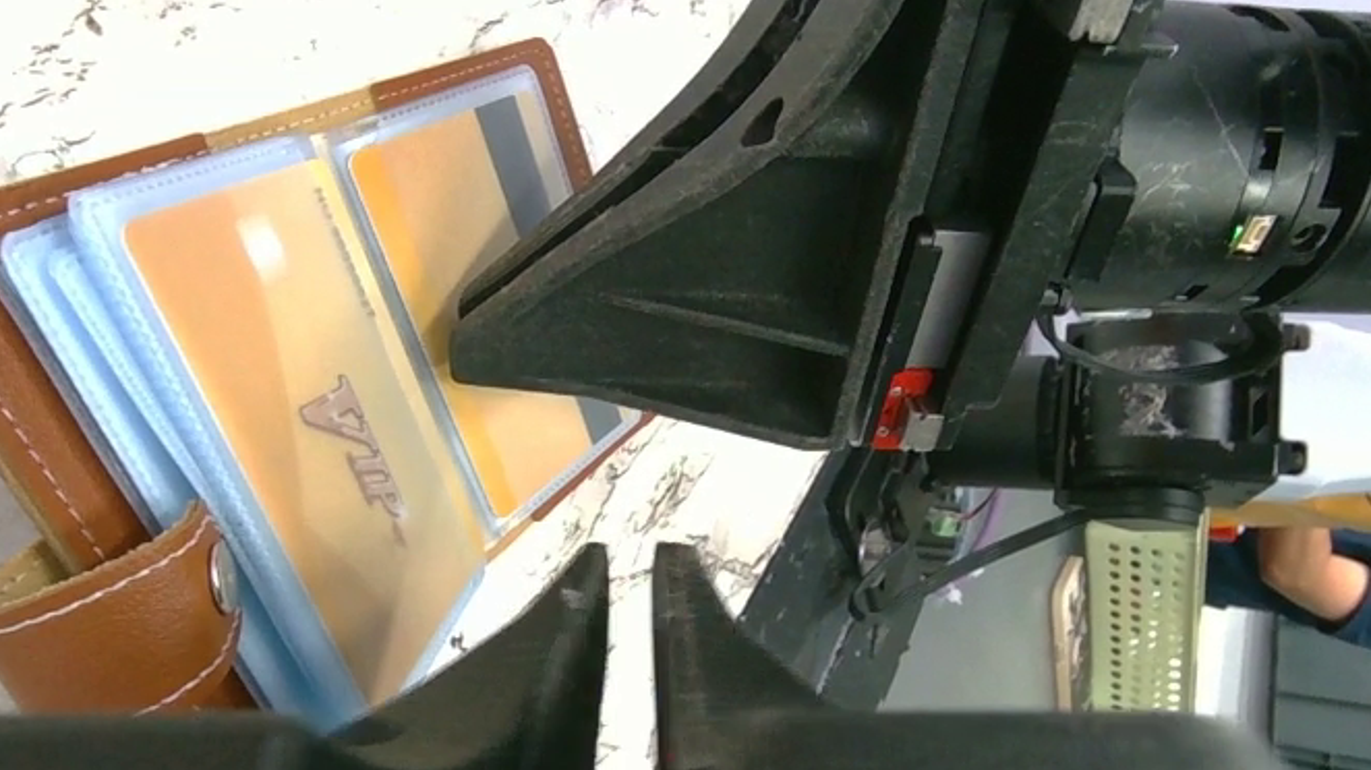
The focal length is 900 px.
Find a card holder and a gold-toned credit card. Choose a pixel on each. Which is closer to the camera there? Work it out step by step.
Card holder: pixel (108, 619), depth ≈ 10.5 cm
Gold-toned credit card: pixel (255, 272), depth ≈ 14.1 cm
Comparison: 10.5 < 14.1
Answer: card holder
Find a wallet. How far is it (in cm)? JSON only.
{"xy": [102, 299], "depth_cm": 11.5}
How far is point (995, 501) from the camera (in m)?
0.544
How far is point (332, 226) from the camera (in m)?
0.162
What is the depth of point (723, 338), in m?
0.177
